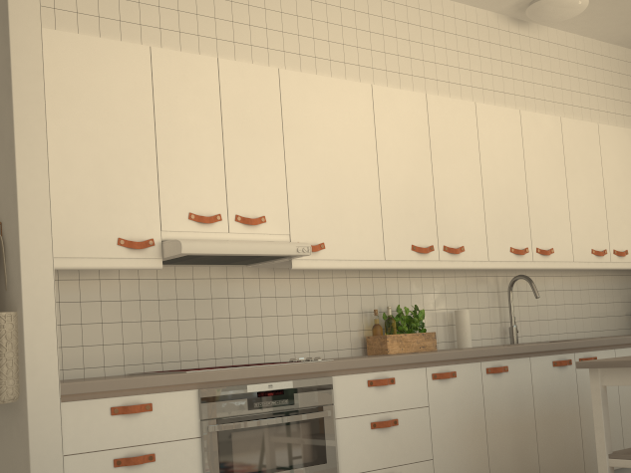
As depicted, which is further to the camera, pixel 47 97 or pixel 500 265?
pixel 500 265

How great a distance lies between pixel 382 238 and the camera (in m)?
4.51

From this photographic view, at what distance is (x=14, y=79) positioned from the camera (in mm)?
3103

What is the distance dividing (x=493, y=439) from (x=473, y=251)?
1052 mm

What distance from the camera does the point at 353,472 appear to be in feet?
12.8

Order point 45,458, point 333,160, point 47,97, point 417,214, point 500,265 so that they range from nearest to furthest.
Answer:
point 45,458
point 47,97
point 333,160
point 417,214
point 500,265

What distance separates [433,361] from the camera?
14.2 ft

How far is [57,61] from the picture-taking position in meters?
3.52

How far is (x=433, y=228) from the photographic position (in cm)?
476

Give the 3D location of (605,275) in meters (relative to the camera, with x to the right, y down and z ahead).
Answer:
(2.04, 0.28, 6.31)

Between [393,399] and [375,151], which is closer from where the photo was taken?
[393,399]

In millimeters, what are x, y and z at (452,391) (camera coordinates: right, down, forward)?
(674, 769, 4359)

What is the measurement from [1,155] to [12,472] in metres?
1.13

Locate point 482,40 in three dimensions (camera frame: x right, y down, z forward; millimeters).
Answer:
(971, -1138, 5260)

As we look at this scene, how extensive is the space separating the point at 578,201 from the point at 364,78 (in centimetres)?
184

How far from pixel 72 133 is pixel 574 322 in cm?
382

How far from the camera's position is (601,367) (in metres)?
3.61

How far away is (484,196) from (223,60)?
1.81 meters

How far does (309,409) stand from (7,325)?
4.47ft

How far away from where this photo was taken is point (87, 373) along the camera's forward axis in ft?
12.3

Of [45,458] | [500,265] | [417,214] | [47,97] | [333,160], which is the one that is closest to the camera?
[45,458]

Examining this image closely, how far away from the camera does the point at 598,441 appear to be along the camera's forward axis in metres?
3.65
